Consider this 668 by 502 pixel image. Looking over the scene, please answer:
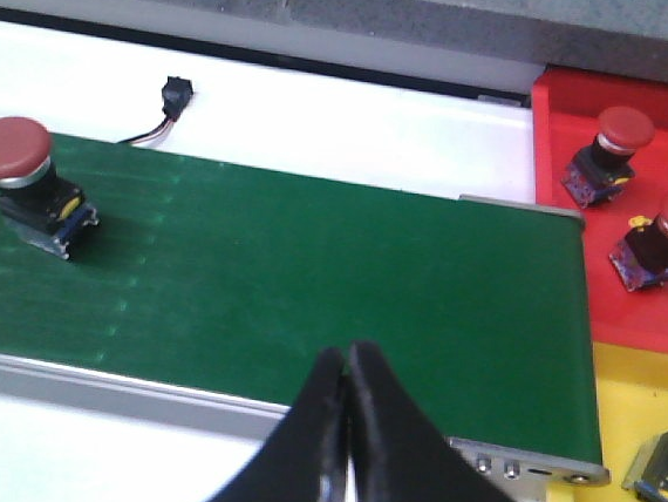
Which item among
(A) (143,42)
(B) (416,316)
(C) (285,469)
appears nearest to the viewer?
(C) (285,469)

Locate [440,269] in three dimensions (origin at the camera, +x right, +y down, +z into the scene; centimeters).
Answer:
(6.1, 1.0, 33.0)

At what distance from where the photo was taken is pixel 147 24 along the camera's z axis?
515 millimetres

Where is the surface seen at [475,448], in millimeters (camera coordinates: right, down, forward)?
(67, 94, 278)

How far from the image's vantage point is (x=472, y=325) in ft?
1.027

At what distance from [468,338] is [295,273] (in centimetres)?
10.0

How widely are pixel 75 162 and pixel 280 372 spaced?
0.612 feet

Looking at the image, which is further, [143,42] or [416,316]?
[143,42]

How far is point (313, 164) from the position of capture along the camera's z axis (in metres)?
0.458

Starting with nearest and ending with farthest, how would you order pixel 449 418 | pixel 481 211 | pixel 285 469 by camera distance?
1. pixel 285 469
2. pixel 449 418
3. pixel 481 211

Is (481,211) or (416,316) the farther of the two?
(481,211)

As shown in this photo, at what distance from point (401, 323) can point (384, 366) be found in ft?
0.694

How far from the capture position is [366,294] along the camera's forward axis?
319 mm

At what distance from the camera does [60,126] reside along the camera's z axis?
468mm

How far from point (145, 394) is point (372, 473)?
0.800 ft

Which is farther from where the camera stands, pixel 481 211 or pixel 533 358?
pixel 481 211

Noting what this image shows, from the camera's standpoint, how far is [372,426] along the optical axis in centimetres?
8.3

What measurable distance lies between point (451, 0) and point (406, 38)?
0.152ft

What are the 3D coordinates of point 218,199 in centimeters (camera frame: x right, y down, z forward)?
(-7.0, -3.1, 34.8)

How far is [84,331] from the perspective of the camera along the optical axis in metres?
0.300

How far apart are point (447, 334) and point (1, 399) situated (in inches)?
10.22

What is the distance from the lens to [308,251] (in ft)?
1.091

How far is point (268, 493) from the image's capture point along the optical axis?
2.66 inches
